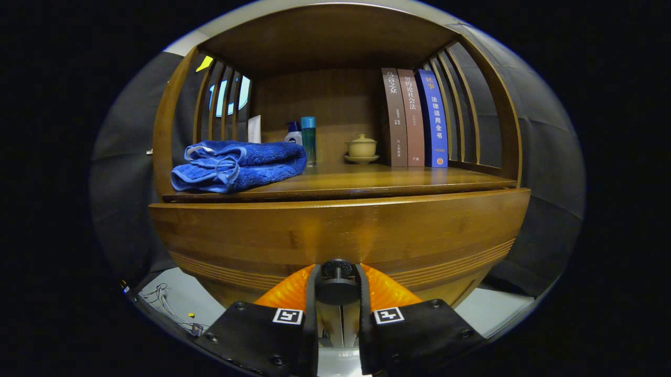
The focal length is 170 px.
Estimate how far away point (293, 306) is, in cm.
7.3
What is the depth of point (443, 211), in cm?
12.2
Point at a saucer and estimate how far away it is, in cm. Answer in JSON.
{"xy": [362, 160], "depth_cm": 39.0}
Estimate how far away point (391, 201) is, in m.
0.123
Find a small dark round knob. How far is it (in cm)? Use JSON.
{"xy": [337, 269], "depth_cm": 12.2}
